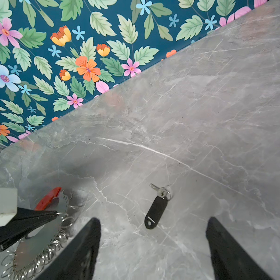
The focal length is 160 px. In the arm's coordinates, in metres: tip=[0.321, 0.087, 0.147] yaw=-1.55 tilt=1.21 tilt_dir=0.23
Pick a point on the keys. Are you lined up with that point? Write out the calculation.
Keys: pixel (153, 213)
Spot straight below the gripper: (205, 248)
Error right in the picture ≈ -0.065 m
Error up in the picture ≈ 0.043 m
Picture right, in the arm's axes = (cos(yaw), sin(yaw)) = (cos(-1.55), sin(-1.55)) = (0.021, -1.000)
Picture up, in the arm's axes = (-sin(yaw), cos(yaw)) = (1.000, 0.021)
Move = error right × picture right + error up × picture up = -0.065 × (0.021, -1.000) + 0.043 × (1.000, 0.021) = (0.042, 0.066) m
New position = tip + move = (0.321, 0.087) + (0.042, 0.066) = (0.363, 0.153) m
Distance to move = √(0.042² + 0.066²) = 0.078 m
Lined up (within 0.02 m)? 0.078 ≥ 0.02, so no
